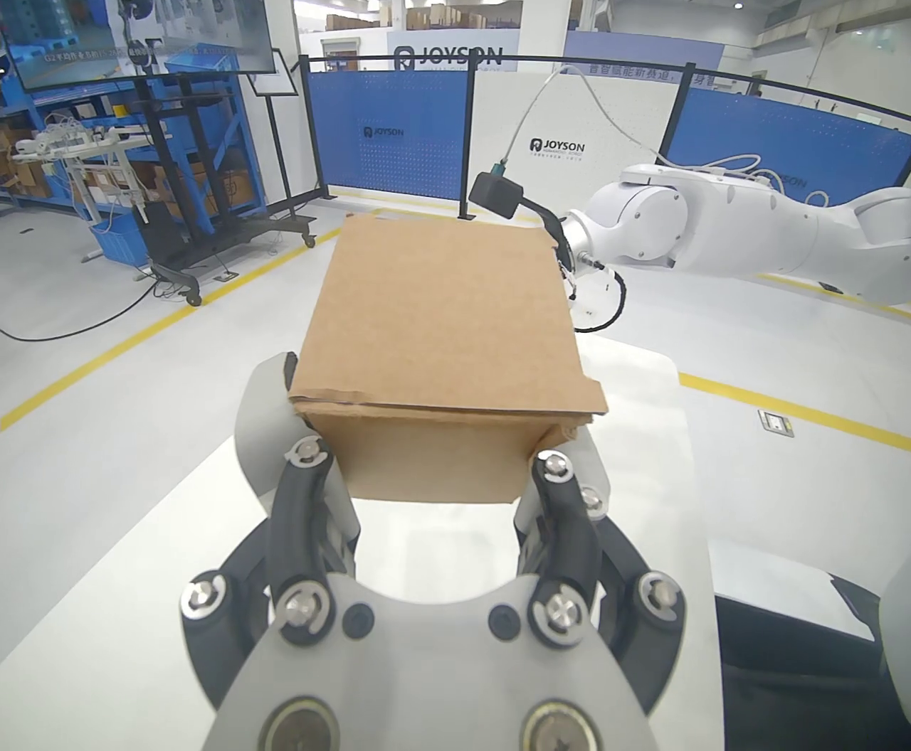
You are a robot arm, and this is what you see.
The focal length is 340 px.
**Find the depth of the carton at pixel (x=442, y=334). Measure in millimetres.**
100 millimetres

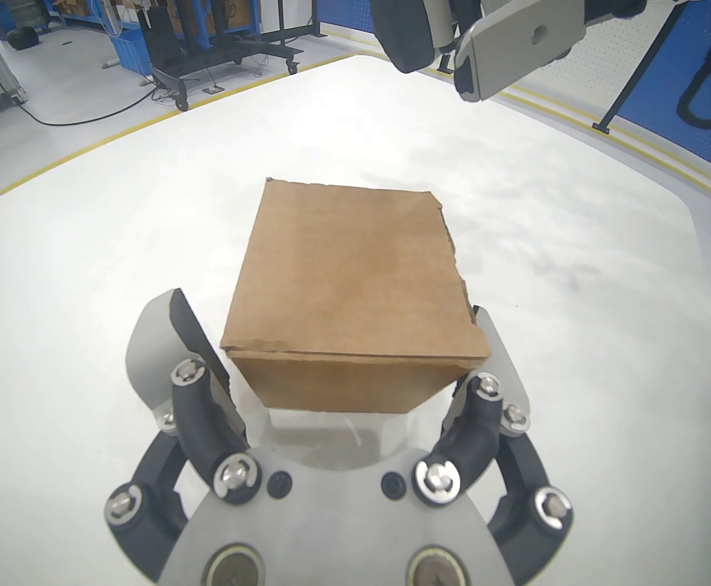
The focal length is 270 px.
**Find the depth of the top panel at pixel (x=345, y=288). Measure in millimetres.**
92 millimetres

